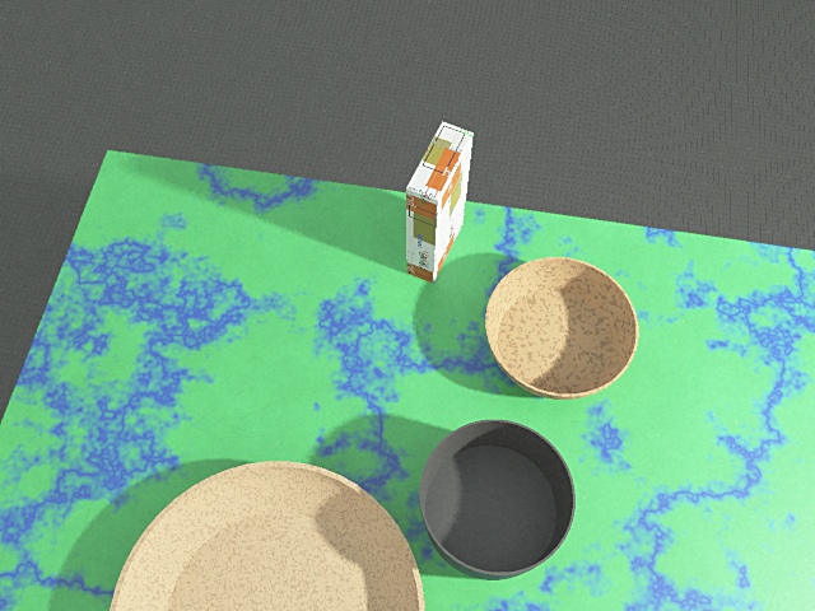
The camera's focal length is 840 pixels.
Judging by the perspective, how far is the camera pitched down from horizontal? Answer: 65°.
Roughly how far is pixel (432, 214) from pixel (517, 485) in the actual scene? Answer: 0.26 metres.
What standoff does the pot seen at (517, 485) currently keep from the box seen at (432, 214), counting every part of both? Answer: 0.17 metres.
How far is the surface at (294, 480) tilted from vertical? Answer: 48°.
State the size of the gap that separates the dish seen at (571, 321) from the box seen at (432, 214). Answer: 0.06 metres.
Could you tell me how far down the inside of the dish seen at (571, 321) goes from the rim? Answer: 0.04 metres.
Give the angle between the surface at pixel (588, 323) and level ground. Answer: 0°.
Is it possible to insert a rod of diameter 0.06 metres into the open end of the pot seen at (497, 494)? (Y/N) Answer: Y.
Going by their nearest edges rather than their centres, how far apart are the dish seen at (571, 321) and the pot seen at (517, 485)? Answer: 0.04 metres.
